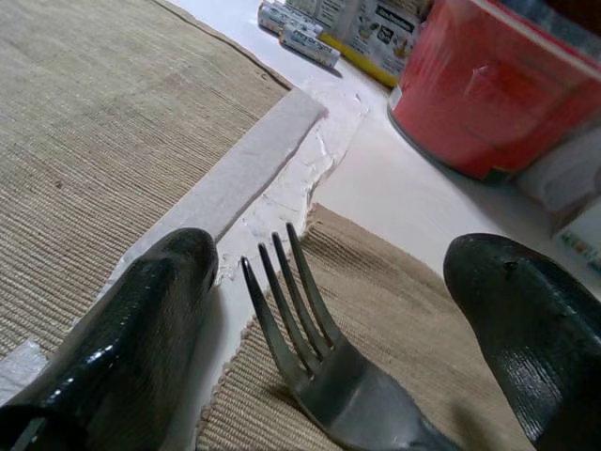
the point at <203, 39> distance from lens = 0.221 metres.
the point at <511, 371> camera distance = 0.075 metres.
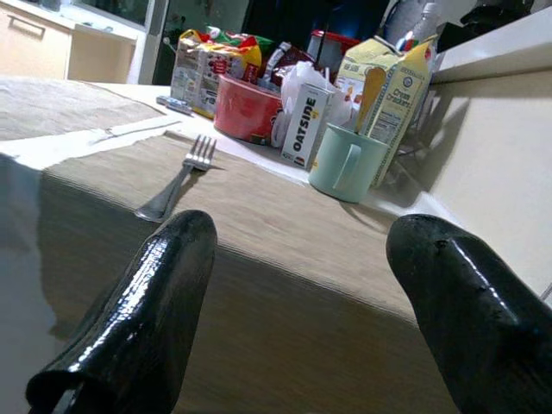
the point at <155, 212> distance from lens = 0.255 metres.
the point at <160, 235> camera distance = 0.078 metres.
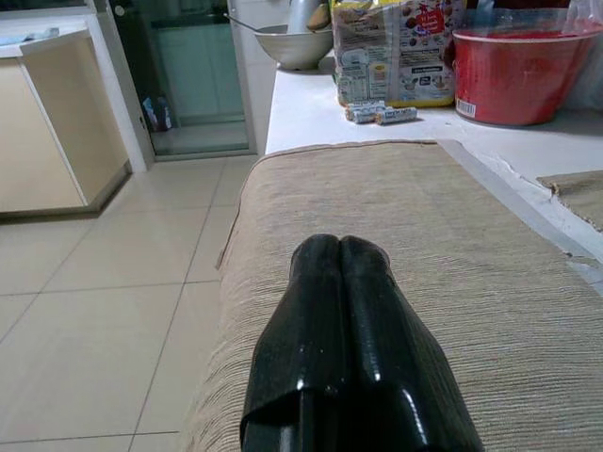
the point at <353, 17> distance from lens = 0.430 metres.
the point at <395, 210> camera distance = 0.269 metres.
